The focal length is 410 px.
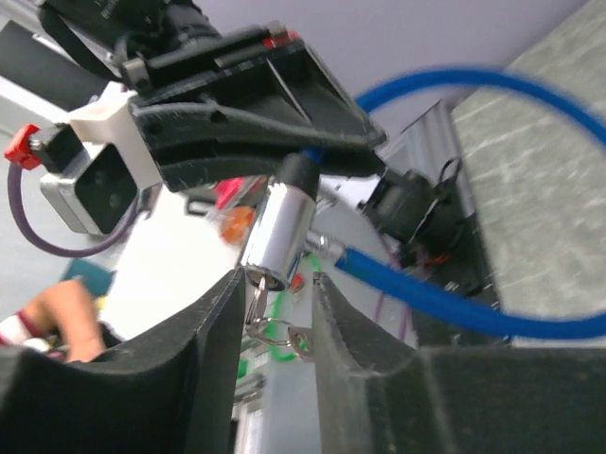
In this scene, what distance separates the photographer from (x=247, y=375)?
0.857 metres

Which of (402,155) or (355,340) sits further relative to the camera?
(402,155)

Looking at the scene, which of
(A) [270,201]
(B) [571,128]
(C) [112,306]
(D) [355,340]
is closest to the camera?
(D) [355,340]

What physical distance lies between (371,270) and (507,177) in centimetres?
46.7

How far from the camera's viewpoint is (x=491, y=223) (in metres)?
0.544

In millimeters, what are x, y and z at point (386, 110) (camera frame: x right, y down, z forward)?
(157, -221, 778)

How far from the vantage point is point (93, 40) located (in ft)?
0.838

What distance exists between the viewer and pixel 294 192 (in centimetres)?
17.8

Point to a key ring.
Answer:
(287, 336)

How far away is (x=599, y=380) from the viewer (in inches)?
1.27

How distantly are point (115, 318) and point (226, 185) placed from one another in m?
1.600

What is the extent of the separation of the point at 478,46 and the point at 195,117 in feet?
2.045

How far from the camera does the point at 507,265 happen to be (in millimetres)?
500

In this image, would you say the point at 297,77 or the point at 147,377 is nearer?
the point at 147,377

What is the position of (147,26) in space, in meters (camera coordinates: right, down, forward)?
(-0.099, -0.127, 0.255)

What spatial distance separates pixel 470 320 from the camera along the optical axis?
17.1cm

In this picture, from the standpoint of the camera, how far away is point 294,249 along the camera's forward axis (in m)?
0.171

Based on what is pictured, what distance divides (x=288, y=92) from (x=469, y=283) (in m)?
0.407
